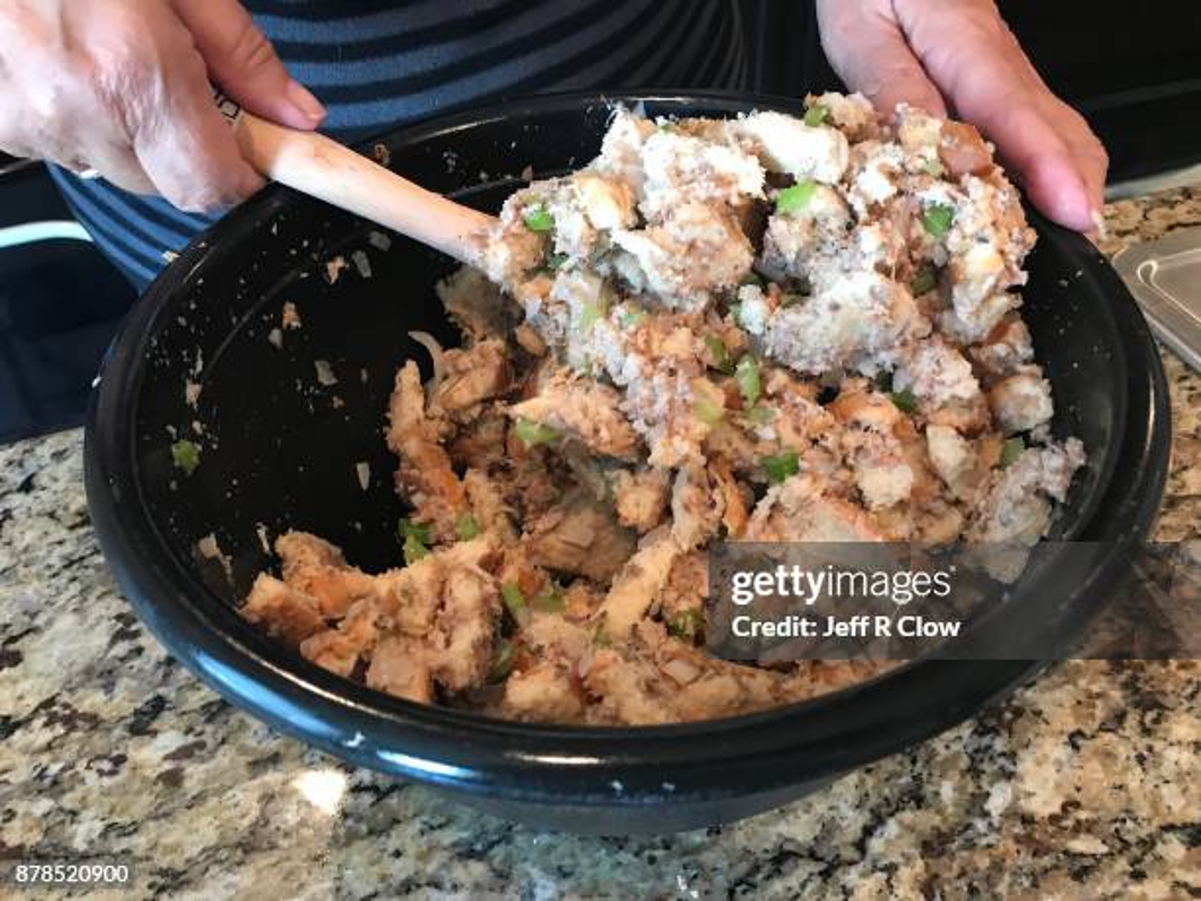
> Can you tell how far the wooden spoon is from the camera, in centimetres?
Close to 66.1 centimetres.
